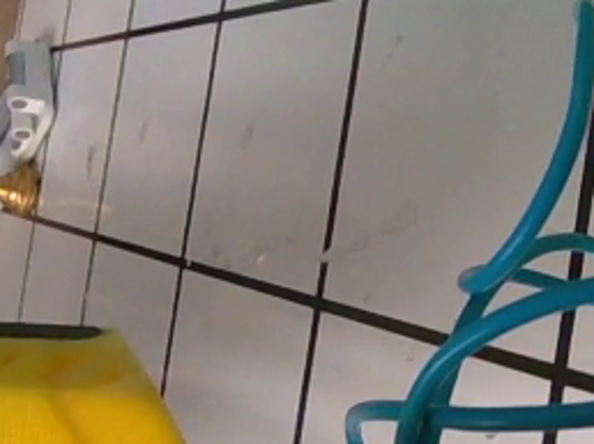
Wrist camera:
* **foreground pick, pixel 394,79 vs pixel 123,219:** Pixel 394,79.
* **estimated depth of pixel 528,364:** 20.9 cm.
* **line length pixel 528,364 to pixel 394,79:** 9.8 cm.
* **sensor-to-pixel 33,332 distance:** 15.7 cm.
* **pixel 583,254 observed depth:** 19.8 cm.
